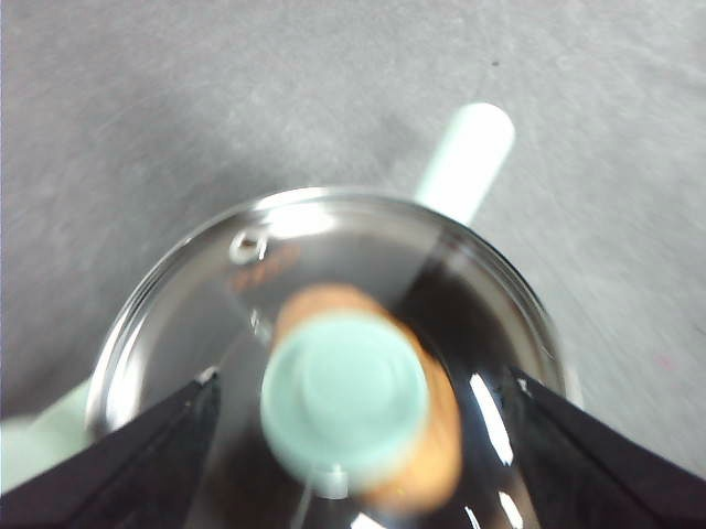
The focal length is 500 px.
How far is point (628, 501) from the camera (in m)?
0.072
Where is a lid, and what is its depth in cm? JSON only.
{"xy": [361, 322], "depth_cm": 14.0}
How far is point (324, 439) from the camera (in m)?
0.133
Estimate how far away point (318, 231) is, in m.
0.193
